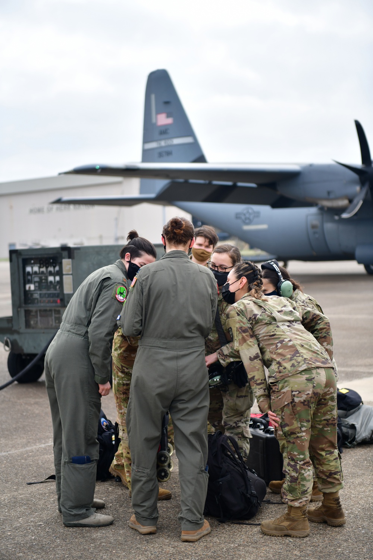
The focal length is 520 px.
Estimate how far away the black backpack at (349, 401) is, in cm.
467.6
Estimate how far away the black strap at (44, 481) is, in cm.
410.9
